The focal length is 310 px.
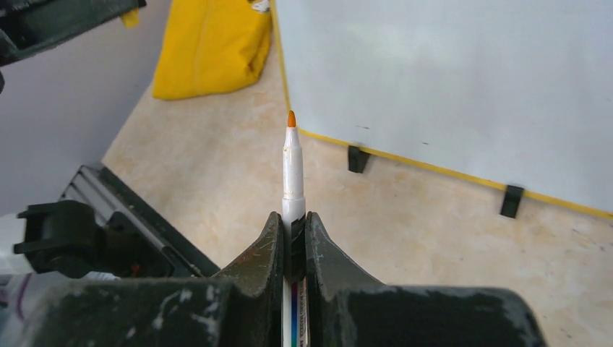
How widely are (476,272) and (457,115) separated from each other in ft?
0.476

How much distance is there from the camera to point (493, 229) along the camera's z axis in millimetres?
291

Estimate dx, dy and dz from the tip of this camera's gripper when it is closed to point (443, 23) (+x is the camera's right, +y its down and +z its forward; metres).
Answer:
(0.109, -0.137, 0.088)

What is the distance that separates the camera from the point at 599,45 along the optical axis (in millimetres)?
192

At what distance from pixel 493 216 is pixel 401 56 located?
17.3 centimetres

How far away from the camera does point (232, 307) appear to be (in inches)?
1.37

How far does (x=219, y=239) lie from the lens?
43.7 centimetres

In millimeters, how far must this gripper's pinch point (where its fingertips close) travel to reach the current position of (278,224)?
29

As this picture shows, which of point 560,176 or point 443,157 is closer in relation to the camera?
point 560,176

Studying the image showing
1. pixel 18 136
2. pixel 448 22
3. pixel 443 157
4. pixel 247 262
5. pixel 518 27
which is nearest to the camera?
pixel 247 262

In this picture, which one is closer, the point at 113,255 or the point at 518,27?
the point at 518,27

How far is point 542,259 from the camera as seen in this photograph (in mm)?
267

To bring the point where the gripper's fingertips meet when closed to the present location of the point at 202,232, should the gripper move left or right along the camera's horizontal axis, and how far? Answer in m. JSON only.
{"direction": "left", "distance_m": 0.148}

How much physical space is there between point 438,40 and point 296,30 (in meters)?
0.143

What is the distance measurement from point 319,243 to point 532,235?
266mm

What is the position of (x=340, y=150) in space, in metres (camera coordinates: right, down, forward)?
(0.043, -0.032, 0.397)

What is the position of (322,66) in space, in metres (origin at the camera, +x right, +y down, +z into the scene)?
(0.016, -0.113, 0.324)

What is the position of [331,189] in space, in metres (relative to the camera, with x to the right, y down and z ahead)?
(0.030, 0.017, 0.383)

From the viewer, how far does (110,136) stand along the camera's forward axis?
70.1 centimetres

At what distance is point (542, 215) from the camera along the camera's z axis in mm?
278

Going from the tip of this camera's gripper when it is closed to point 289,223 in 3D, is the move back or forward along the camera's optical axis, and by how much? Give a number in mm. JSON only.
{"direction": "back", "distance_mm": 28}

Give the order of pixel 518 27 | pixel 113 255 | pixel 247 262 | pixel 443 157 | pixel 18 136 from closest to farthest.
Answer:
pixel 247 262 → pixel 518 27 → pixel 443 157 → pixel 113 255 → pixel 18 136

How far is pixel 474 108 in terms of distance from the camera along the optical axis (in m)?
0.257

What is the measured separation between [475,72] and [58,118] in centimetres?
73.4

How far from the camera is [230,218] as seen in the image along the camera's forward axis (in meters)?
0.440

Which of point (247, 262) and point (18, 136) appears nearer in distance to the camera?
point (247, 262)

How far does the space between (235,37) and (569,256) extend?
0.510 meters
